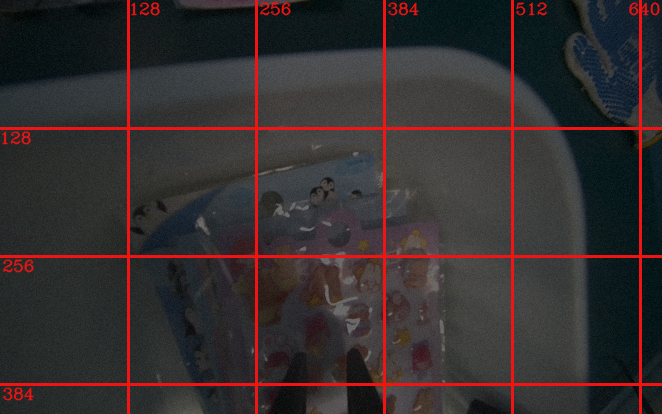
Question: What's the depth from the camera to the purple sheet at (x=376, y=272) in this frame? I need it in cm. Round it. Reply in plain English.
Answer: The distance between the lens and the purple sheet at (x=376, y=272) is 11 cm.

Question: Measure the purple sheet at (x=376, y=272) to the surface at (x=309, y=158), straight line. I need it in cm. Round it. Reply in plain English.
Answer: The distance from the purple sheet at (x=376, y=272) to the surface at (x=309, y=158) is 6 cm.

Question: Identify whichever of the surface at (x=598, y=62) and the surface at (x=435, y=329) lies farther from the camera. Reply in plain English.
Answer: Between the surface at (x=435, y=329) and the surface at (x=598, y=62), the one that lies farther from the camera is the surface at (x=598, y=62).

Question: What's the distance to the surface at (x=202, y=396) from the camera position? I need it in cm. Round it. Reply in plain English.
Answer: The depth of the surface at (x=202, y=396) is 10 cm.

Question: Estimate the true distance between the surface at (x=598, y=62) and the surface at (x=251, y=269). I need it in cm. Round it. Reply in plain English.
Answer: The real-world distance between the surface at (x=598, y=62) and the surface at (x=251, y=269) is approximately 35 cm.

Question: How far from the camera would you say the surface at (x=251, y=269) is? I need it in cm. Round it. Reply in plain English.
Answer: Seen from the camera, the surface at (x=251, y=269) lies at a depth of 9 cm.

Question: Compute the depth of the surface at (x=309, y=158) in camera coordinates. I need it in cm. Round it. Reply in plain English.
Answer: The distance between the camera and the surface at (x=309, y=158) comes out to 10 cm.

